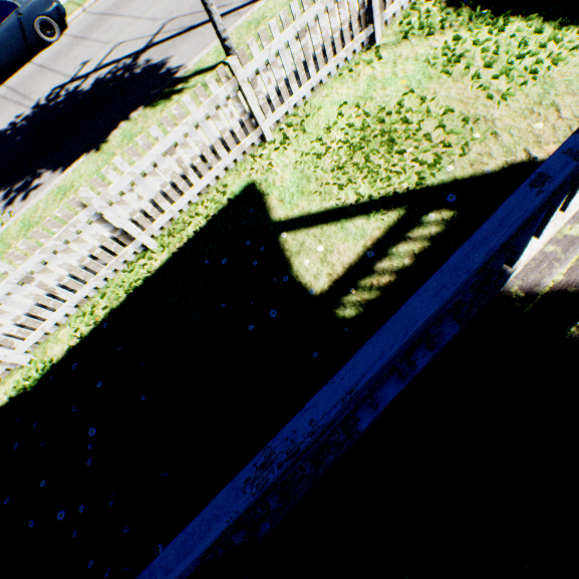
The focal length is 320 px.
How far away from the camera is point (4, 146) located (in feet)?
28.8

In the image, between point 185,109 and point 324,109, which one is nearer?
point 324,109

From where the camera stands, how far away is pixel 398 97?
4.57 metres

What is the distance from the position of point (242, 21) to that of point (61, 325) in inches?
285

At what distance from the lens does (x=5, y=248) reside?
20.7 feet

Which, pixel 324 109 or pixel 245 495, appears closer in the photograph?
pixel 245 495

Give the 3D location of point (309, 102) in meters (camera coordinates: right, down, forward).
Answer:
(0.33, -3.09, 5.25)

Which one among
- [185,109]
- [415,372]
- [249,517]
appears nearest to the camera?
[249,517]

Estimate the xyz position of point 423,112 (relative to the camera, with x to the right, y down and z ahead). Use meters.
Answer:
(1.85, -2.43, 4.35)

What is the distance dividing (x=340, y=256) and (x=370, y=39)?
412 cm

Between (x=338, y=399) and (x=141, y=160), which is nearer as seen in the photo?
(x=338, y=399)

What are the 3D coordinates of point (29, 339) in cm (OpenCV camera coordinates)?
(-374, 72, 469)

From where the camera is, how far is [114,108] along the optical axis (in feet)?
24.7

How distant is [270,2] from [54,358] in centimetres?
822

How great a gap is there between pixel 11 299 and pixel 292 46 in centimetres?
514

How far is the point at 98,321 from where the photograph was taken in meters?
4.74

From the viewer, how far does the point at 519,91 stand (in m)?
3.97

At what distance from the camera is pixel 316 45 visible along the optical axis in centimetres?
474

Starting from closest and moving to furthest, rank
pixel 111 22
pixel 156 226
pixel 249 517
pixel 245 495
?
pixel 245 495 → pixel 249 517 → pixel 156 226 → pixel 111 22

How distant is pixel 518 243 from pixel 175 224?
4553 millimetres

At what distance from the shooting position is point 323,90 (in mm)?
5259

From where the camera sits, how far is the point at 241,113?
4.65 metres

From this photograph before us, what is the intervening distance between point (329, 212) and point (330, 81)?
2.68 m
